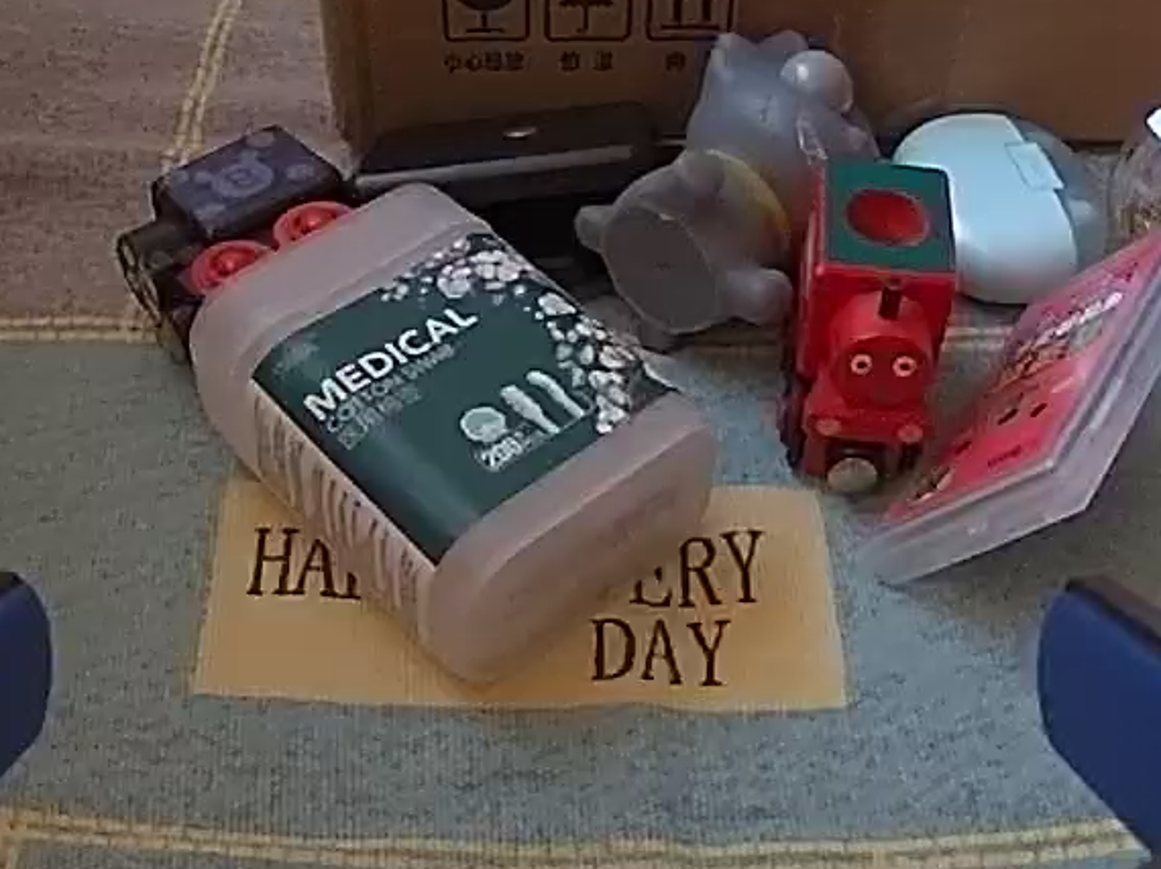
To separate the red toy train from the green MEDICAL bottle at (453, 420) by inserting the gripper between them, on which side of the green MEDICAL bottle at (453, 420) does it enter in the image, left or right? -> right
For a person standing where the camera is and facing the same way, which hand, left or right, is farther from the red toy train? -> left
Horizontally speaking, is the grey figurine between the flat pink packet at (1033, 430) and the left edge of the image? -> yes
